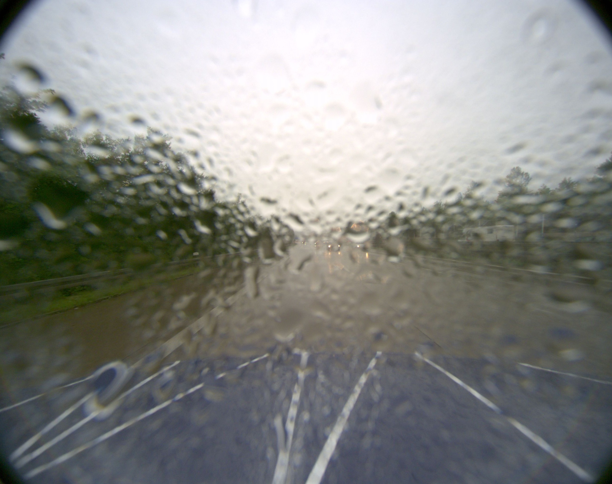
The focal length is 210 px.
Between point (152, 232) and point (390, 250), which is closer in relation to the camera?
point (152, 232)

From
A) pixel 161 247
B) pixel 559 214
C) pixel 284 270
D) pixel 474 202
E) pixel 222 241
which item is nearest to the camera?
pixel 284 270

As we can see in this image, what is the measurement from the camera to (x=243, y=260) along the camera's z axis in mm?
18739

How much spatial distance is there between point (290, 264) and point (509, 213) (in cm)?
4518

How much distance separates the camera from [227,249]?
1049 inches

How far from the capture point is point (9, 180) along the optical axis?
30.7 feet

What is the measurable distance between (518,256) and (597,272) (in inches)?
127

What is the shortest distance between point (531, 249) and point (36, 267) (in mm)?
21801

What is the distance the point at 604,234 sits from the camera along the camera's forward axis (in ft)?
85.5

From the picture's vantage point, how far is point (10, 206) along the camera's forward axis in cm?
773

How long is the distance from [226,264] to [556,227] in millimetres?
44883

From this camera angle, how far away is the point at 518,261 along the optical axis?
10796mm

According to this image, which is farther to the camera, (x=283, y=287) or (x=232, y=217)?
(x=232, y=217)

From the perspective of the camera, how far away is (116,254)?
1296 cm

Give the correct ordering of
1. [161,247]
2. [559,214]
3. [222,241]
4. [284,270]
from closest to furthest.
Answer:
[284,270]
[161,247]
[222,241]
[559,214]

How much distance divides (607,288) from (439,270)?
4998 mm

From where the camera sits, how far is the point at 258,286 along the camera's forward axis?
27.0 ft

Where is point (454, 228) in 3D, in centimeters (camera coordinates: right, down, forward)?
(3639, -396, 5293)

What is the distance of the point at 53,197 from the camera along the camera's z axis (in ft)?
32.4

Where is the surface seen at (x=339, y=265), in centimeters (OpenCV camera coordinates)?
(204, 133, 1354)

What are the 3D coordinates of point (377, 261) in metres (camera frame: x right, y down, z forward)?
(4.96, 1.23, 15.11)

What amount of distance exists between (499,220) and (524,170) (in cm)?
2936

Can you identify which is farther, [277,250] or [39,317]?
[277,250]
